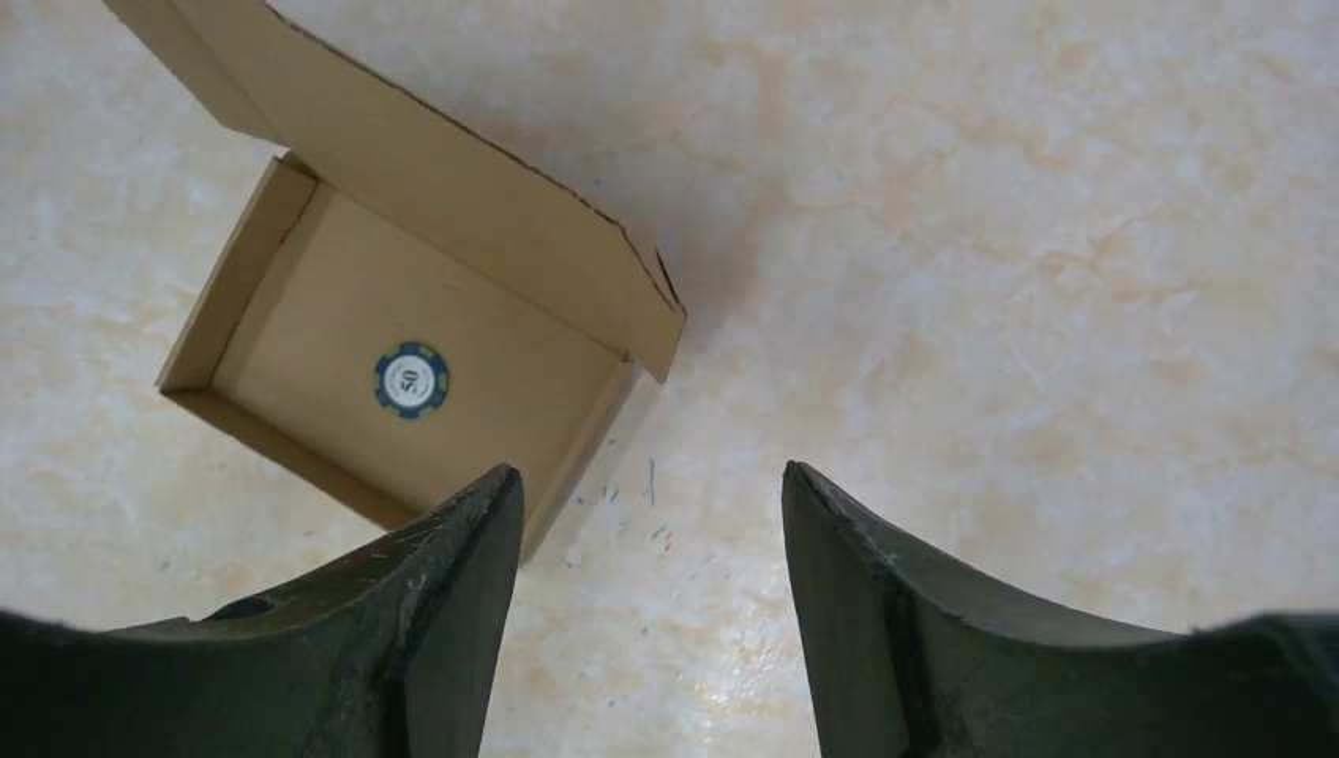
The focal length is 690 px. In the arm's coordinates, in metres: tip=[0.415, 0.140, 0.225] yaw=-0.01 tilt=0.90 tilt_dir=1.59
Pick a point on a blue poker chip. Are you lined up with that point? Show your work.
Blue poker chip: pixel (411, 367)
Spot straight below the gripper: (671, 436)
Gap right in the image ≈ -0.137 m
Gap up in the image ≈ 0.035 m
Image right, in the arm's axes = (cos(yaw), sin(yaw)) = (cos(-0.01), sin(-0.01)) = (1.000, -0.010)
Image up, in the arm's axes = (-sin(yaw), cos(yaw)) = (0.010, 1.000)
Move = gap right × image right + gap up × image up = -0.137 × (1.000, -0.010) + 0.035 × (0.010, 1.000) = (-0.137, 0.036) m
Goal = tip + move = (0.415, 0.140) + (-0.137, 0.036) = (0.278, 0.176) m
Distance to move = √((-0.137)² + 0.036²) = 0.142 m
Lined up (within 0.02 m)? 0.142 ≥ 0.02, so no
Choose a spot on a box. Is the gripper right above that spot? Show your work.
Box: pixel (435, 307)
Spot straight below the gripper: (671, 436)
Gap right in the image ≈ -0.125 m
Gap up in the image ≈ 0.067 m
Image right, in the arm's axes = (cos(yaw), sin(yaw)) = (cos(-0.01), sin(-0.01)) = (1.000, -0.010)
Image up, in the arm's axes = (-sin(yaw), cos(yaw)) = (0.010, 1.000)
Move = gap right × image right + gap up × image up = -0.125 × (1.000, -0.010) + 0.067 × (0.010, 1.000) = (-0.124, 0.068) m
Goal = tip + move = (0.415, 0.140) + (-0.124, 0.068) = (0.291, 0.208) m
Distance to move = √((-0.124)² + 0.068²) = 0.141 m
Lined up (within 0.02 m)? 0.141 ≥ 0.02, so no
